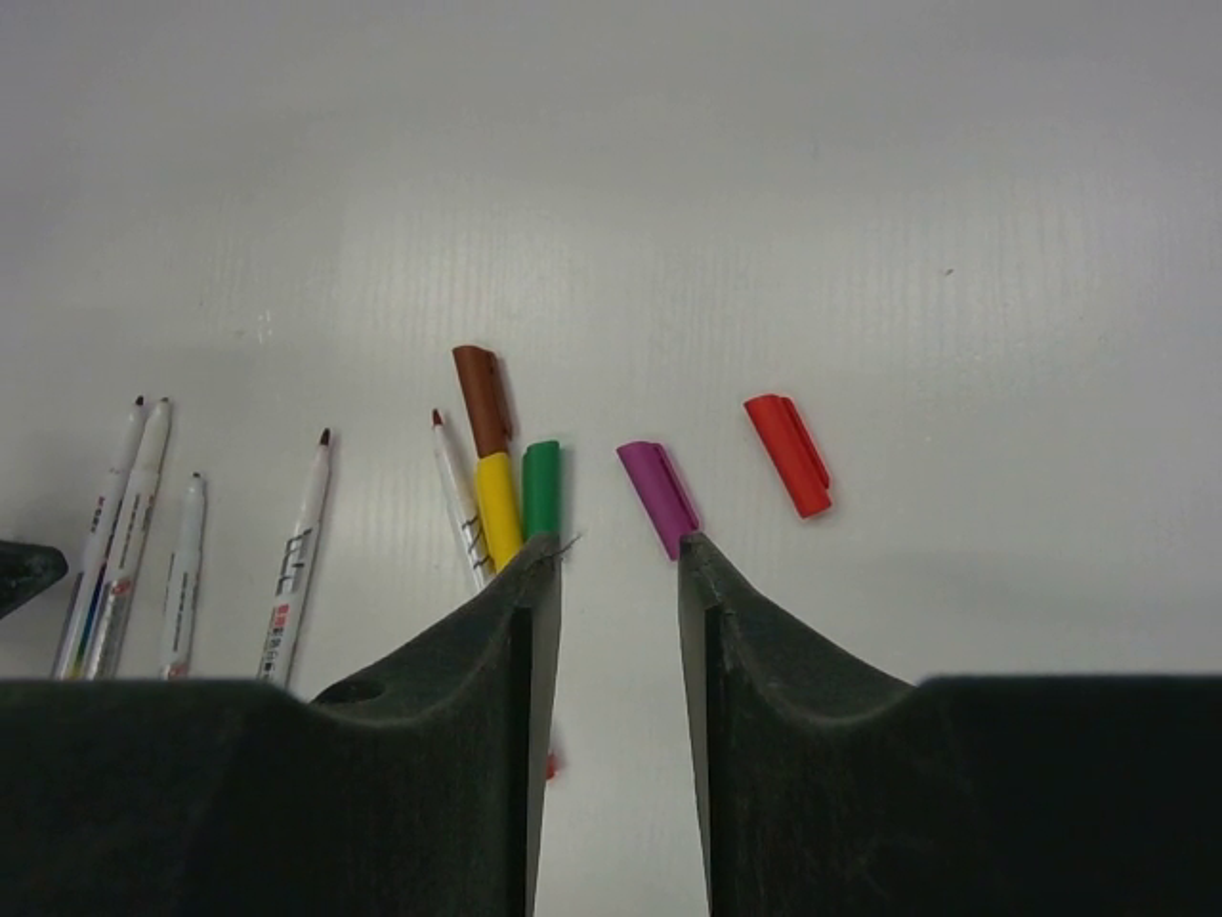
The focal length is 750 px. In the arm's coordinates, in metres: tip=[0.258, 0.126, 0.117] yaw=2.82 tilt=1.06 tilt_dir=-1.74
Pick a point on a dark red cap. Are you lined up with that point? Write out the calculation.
Dark red cap: pixel (480, 392)
Spot straight below the gripper: (705, 560)
Gap right in the image ≈ -0.077 m
Gap up in the image ≈ 0.060 m
Image right, in the arm's axes = (cos(yaw), sin(yaw)) = (cos(2.82), sin(2.82)) = (-0.949, 0.316)
Image up, in the arm's axes = (-sin(yaw), cos(yaw)) = (-0.316, -0.949)
Move = gap right × image right + gap up × image up = -0.077 × (-0.949, 0.316) + 0.060 × (-0.316, -0.949) = (0.054, -0.081) m
Target = tip + move = (0.258, 0.126) + (0.054, -0.081) = (0.312, 0.045) m
Length of the move = √(0.054² + (-0.081)²) = 0.097 m
Lined up (within 0.02 m)? 0.097 ≥ 0.02, so no
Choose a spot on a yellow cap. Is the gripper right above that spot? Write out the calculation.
Yellow cap: pixel (499, 507)
Spot straight below the gripper: (705, 560)
Gap right in the image ≈ -0.071 m
Gap up in the image ≈ 0.019 m
Image right, in the arm's axes = (cos(yaw), sin(yaw)) = (cos(2.82), sin(2.82)) = (-0.949, 0.316)
Image up, in the arm's axes = (-sin(yaw), cos(yaw)) = (-0.316, -0.949)
Move = gap right × image right + gap up × image up = -0.071 × (-0.949, 0.316) + 0.019 × (-0.316, -0.949) = (0.061, -0.040) m
Target = tip + move = (0.258, 0.126) + (0.061, -0.040) = (0.319, 0.086) m
Length of the move = √(0.061² + (-0.040)²) = 0.073 m
Lined up (within 0.02 m)? 0.073 ≥ 0.02, so no
